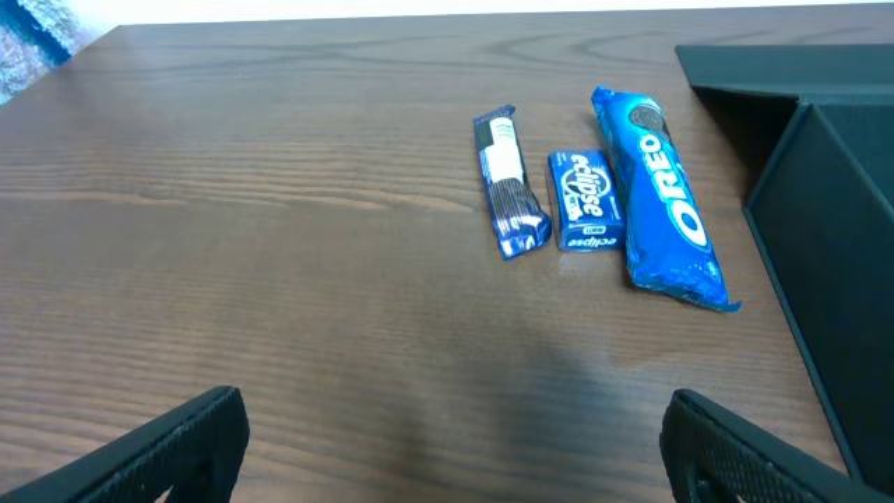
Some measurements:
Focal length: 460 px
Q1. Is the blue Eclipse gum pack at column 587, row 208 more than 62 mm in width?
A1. no

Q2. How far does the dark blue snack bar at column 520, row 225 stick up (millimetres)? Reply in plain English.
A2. Its top is 28 mm up.

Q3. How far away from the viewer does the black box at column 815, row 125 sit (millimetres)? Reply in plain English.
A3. I'd say 238 mm.

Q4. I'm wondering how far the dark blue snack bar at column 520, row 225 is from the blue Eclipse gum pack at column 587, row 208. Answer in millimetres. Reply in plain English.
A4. It comes to 43 mm.

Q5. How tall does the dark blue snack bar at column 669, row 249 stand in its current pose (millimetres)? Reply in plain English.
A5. It stands 45 mm high.

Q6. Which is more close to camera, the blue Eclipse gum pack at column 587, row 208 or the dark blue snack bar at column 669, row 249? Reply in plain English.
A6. The dark blue snack bar is the nearer one.

